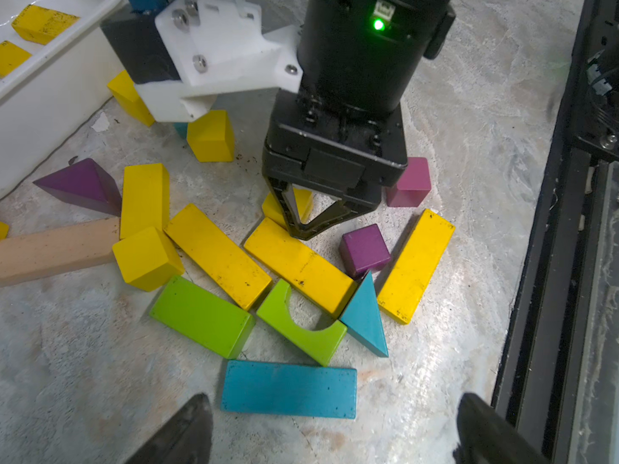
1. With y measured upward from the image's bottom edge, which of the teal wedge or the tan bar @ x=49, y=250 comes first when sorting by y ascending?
the teal wedge
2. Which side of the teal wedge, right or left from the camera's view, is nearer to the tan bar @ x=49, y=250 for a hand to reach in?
left
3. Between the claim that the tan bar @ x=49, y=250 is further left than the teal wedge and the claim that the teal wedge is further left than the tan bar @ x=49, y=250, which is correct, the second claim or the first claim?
the first claim
